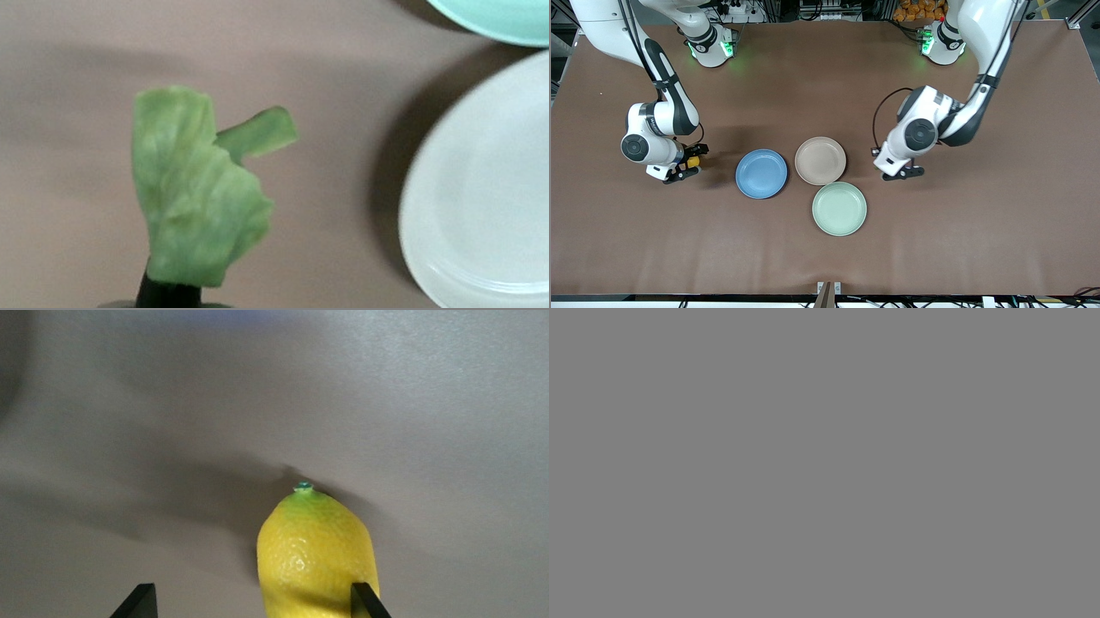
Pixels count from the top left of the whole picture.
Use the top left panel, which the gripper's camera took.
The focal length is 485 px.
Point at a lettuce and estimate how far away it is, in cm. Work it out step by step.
Location: (195, 198)
Endpoints: (200, 288), (215, 118)
Size in the image = sqrt((215 - 200)^2 + (288 - 118)^2) = 171 px
Physical size ≈ 5.1 cm
Depth = focal length * physical size / size in the image = 485 * 5.1 / 171 = 14.5 cm
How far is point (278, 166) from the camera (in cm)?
30.3
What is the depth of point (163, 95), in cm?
15.0
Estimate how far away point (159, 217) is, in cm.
13.7
